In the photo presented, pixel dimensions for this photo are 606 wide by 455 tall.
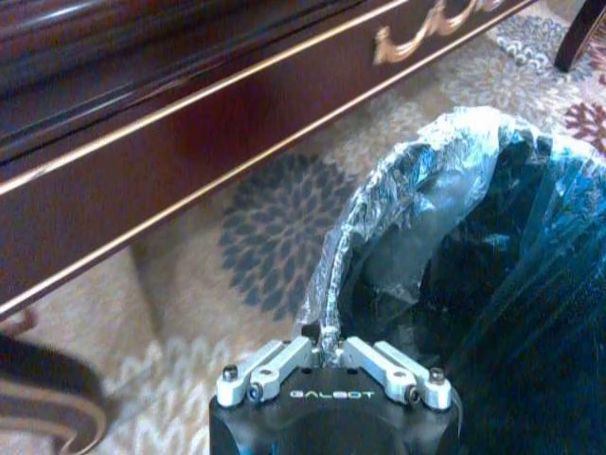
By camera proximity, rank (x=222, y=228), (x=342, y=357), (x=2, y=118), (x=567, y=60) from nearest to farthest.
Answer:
1. (x=342, y=357)
2. (x=2, y=118)
3. (x=222, y=228)
4. (x=567, y=60)

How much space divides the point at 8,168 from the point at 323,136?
0.727 m

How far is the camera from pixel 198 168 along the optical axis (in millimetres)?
351

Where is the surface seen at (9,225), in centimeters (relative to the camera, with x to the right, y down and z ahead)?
(-25.9, -0.2, 26.5)

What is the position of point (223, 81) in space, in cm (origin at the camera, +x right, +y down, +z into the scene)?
(-8.5, -11.3, 31.4)

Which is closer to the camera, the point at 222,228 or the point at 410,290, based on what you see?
the point at 410,290

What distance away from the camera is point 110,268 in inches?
27.18

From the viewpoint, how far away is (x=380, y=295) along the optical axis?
23.0 cm

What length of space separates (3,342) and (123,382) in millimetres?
255

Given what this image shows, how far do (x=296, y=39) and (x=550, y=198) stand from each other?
10.26 inches

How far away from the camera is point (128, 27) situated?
0.705 feet

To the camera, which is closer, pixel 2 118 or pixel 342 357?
pixel 342 357

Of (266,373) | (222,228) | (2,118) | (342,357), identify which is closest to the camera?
(266,373)

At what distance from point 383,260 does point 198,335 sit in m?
0.515

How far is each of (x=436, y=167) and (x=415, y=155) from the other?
0.019 metres

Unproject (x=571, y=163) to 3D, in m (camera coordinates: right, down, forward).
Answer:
(0.171, -0.032, 0.198)

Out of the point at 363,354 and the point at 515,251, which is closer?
the point at 363,354

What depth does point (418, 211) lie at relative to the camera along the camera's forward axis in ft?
0.700

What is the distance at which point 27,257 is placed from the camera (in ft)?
0.950

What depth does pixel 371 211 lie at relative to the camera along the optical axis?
0.649 ft

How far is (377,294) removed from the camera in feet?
0.749

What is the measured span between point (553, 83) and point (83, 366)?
1.396 m

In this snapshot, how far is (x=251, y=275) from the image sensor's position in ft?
2.266
